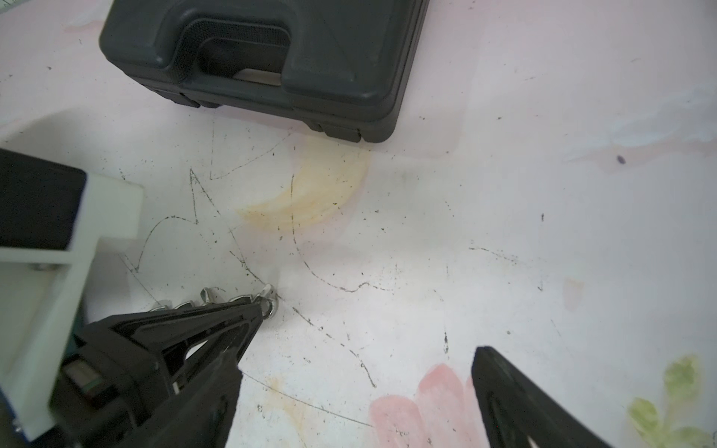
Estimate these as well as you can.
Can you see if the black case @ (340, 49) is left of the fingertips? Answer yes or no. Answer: yes
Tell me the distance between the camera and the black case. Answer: In this image, the depth of the black case is roughly 14.7 cm.
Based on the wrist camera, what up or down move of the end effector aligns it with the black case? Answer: According to the wrist camera, the black case sits relative to the claw's center line at 10.5 cm up.
